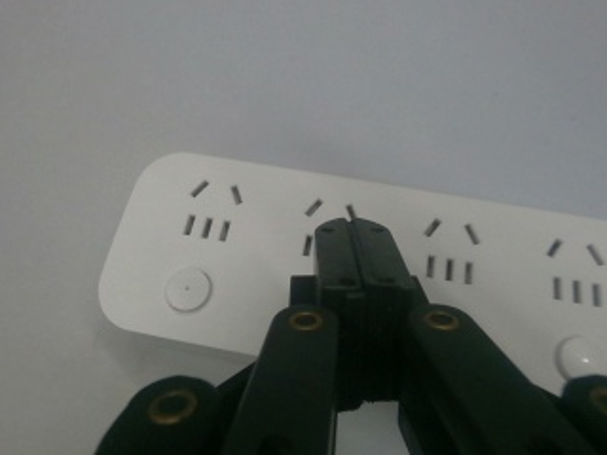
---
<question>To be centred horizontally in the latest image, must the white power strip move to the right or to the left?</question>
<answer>Left.</answer>
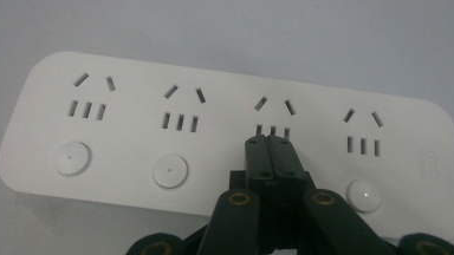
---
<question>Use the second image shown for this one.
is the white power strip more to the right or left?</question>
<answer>Left.</answer>
